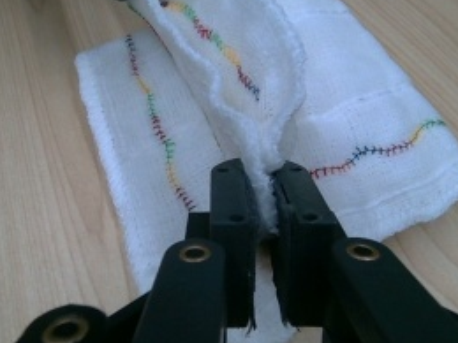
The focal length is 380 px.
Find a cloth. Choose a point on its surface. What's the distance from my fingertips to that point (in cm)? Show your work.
Where the fingertips would meet: pixel (255, 185), depth ~ 11.2 cm
Cloth: pixel (259, 80), depth ~ 11.4 cm
Ahead = object depth - fingertip depth = 11.4 - 11.2 = 0.2 cm
Right of the fingertips ~ 0.2 cm
Down from the fingertips ~ -3.1 cm
Straight-line distance = sqrt(ahead**2 + right**2 + down**2) = sqrt(0.2**2 + 0.2**2 + (-3.1)**2) = 3.1 cm
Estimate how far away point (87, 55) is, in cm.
19.0
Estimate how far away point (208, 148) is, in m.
0.15
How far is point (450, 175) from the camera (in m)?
0.14
